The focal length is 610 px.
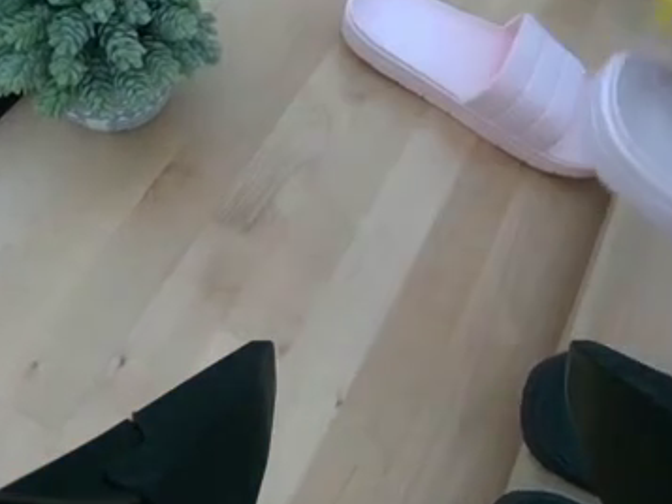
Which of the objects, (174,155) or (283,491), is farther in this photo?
(174,155)

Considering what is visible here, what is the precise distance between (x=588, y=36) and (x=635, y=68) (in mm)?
333

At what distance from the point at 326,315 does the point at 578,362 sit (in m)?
0.33

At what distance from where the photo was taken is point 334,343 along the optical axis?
415mm

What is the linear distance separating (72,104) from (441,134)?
0.27 m

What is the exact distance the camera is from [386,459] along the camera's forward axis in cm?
39.1

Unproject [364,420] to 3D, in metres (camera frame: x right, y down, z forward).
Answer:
(0.019, 0.111, 0.398)

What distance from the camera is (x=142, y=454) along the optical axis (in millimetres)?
66

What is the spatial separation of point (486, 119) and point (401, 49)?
0.09 metres

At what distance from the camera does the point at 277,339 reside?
0.41 metres

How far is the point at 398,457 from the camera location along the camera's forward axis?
0.39 meters

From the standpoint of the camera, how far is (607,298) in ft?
1.36

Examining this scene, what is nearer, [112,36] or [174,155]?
[112,36]

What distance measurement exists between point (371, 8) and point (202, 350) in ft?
0.99

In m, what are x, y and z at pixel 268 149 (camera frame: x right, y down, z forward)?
(-0.050, -0.077, 0.464)

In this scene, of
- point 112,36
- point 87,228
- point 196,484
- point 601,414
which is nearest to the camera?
point 196,484

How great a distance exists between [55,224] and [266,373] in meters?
0.36

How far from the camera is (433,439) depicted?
40.0cm

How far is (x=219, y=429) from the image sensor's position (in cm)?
7.7

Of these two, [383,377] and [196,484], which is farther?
[383,377]

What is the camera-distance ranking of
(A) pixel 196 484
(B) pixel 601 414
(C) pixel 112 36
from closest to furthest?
(A) pixel 196 484
(B) pixel 601 414
(C) pixel 112 36

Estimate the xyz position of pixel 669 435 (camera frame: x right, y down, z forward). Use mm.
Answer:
(42, 23, 73)

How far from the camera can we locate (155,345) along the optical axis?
15.56 inches
